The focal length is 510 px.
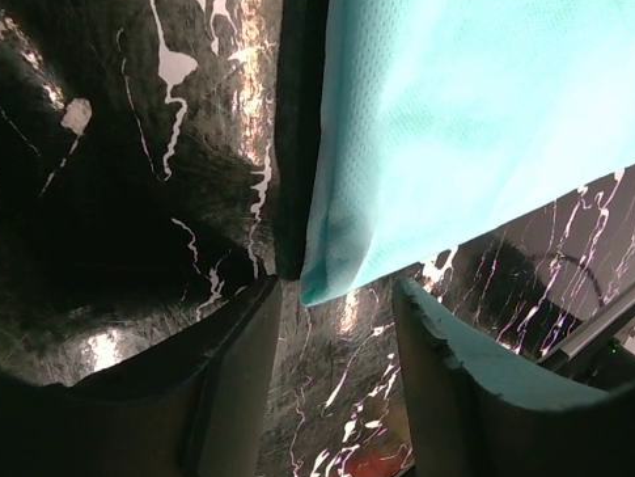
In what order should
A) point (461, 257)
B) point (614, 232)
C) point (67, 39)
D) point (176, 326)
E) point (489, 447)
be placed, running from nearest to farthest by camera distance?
point (489, 447) < point (67, 39) < point (176, 326) < point (461, 257) < point (614, 232)

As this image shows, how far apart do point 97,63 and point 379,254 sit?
0.317ft

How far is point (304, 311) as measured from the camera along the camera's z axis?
6.73 inches

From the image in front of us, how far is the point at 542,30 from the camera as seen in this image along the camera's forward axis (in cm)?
15.5

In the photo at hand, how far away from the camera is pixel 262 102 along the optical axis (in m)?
0.119

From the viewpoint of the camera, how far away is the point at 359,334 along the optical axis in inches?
7.95

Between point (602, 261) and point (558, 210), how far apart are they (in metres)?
0.147

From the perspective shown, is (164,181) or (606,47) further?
(606,47)

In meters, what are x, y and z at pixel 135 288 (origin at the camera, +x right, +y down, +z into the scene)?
(-0.043, 0.012, 0.124)

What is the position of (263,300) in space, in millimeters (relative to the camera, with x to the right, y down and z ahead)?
(-14, 16, 134)

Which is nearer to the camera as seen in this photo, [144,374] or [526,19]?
[144,374]

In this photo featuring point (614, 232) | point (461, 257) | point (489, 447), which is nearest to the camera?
point (489, 447)

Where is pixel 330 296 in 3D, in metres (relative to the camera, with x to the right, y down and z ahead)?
(0.004, 0.017, 0.154)

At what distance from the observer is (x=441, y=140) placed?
151 millimetres

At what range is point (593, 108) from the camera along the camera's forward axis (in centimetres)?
20.1

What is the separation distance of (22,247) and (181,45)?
0.165 feet

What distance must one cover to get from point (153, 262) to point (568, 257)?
0.940 feet

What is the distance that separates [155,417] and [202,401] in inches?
0.81

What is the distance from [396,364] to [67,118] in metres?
0.183

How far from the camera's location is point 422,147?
0.478 ft

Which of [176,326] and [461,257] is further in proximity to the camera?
[461,257]

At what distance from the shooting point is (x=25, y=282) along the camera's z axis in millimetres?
106

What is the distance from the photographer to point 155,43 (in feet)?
0.319
